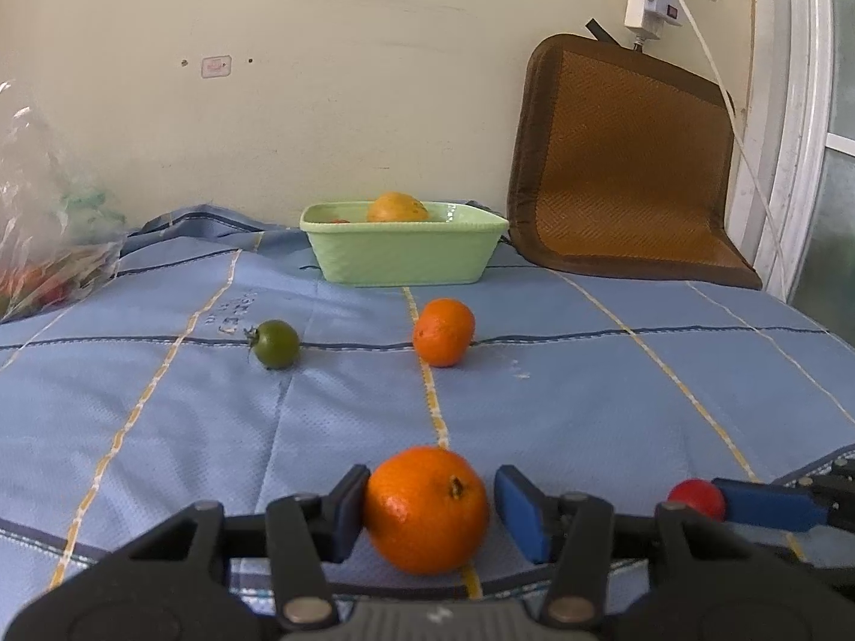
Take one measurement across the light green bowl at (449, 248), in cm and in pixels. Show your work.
Physical size ≈ 14.6 cm
Opposite edges: (310, 243), (495, 245)
Size in the image = √((495 − 310)² + (245 − 243)²) = 185 px
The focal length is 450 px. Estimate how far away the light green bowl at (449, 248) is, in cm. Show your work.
Depth = focal length × physical size ÷ size in the image = 450 × 14.6 ÷ 185 = 35.5 cm
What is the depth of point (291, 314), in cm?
29.5
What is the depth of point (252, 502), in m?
0.15
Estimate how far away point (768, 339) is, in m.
0.32
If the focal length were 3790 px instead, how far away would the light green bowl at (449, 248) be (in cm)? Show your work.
Depth = focal length × physical size ÷ size in the image = 3790 × 14.6 ÷ 185 = 299.1 cm
